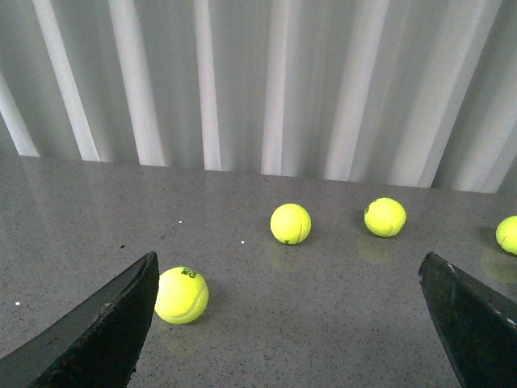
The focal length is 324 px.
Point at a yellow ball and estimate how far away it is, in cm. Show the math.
Location: (182, 295)
Opposite edges: (178, 324), (187, 268)
Size in the image = √((187 - 178)² + (324 - 268)²) = 57 px
Real size ≈ 6.5 cm
Distance from the camera = focal length · real size / size in the image = 324 · 6.5 / 57 = 36.9 cm
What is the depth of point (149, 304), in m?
0.092
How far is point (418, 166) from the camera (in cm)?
70.3
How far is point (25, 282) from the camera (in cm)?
43.5
